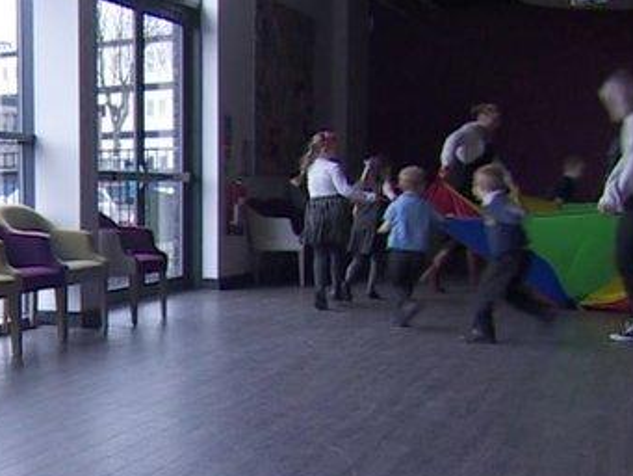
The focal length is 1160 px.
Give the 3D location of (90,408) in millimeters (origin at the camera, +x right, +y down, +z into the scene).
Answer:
(-1022, 767, 5128)

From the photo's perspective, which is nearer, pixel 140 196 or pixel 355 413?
pixel 355 413

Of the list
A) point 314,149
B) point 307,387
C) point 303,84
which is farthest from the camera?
point 303,84

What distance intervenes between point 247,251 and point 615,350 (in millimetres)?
5152

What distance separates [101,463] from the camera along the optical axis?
412 cm

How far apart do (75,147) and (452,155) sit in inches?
130

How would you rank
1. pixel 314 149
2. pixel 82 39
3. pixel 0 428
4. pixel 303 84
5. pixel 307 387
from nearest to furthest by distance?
pixel 0 428 < pixel 307 387 < pixel 82 39 < pixel 314 149 < pixel 303 84

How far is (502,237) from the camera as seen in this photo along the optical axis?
289 inches

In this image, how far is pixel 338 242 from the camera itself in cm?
931

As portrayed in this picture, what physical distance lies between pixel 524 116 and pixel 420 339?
829 centimetres

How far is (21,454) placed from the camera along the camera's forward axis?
13.9 feet

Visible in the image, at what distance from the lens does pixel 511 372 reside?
6316 millimetres

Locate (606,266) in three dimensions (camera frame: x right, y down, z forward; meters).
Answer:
(2.14, 0.23, 9.04)

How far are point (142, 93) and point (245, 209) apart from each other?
176cm

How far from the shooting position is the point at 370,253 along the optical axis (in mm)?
9666

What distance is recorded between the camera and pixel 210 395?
18.1 ft

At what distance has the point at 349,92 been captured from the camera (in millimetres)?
14788

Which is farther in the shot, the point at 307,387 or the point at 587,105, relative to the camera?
the point at 587,105

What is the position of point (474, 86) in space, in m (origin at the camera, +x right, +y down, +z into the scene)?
(1.99, -1.94, 15.45)

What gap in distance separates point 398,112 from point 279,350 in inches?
356

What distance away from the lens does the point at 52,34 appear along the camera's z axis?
817 cm

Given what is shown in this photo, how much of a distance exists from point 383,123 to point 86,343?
29.6ft

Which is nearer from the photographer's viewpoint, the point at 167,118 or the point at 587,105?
the point at 167,118
